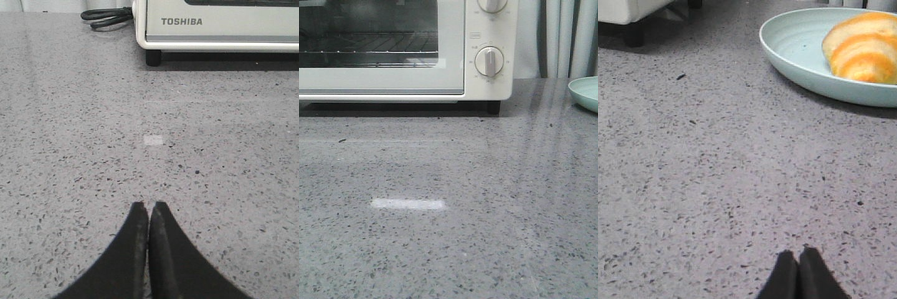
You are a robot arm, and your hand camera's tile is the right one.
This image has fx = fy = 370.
> From the wrist camera view, how far is the mint-green plate at x=799, y=57 from the fingertips?
[a] 161 millimetres [b] 492 millimetres [c] 860 millimetres [d] 282 millimetres
d
> If the end effector travels 500 millimetres straight along where it's pointed, does it stop short of the bread at x=872, y=47?
[a] Yes [b] No
b
> Is the bread at x=872, y=47 on the gripper's right or left side?
[a] left [b] right
b
> Give the vertical distance between the gripper's pointing direction and the bread at x=872, y=47 in the hand-mounted camera view.
[a] 61 millimetres up [b] 61 millimetres down
a
